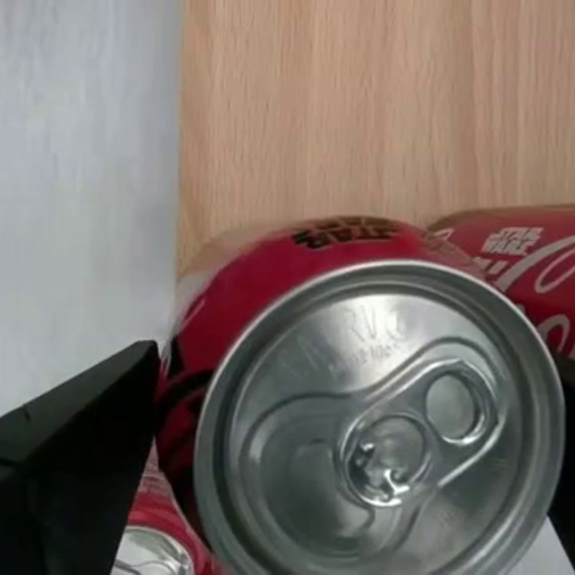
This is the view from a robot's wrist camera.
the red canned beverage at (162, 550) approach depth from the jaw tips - 0.071 m.
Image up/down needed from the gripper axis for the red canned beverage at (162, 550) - Down.
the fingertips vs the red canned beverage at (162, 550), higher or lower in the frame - Higher.
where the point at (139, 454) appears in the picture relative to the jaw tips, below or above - Below.
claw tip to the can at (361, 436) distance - 0.034 m.
